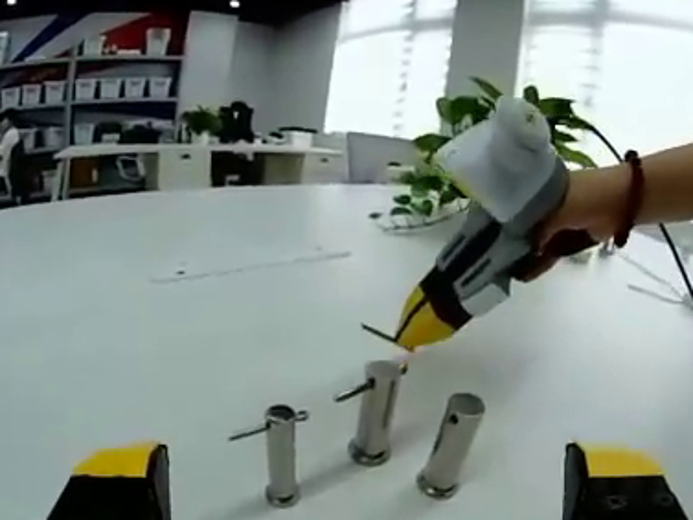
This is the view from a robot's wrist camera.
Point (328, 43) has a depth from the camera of 4524 millimetres.
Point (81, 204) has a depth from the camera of 743 millimetres.
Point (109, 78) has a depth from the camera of 4075 millimetres.
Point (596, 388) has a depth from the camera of 297 millimetres.
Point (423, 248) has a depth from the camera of 669 millimetres.
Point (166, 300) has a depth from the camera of 380 millimetres.
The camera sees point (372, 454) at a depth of 210 millimetres.
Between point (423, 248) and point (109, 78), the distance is 5329 millimetres.
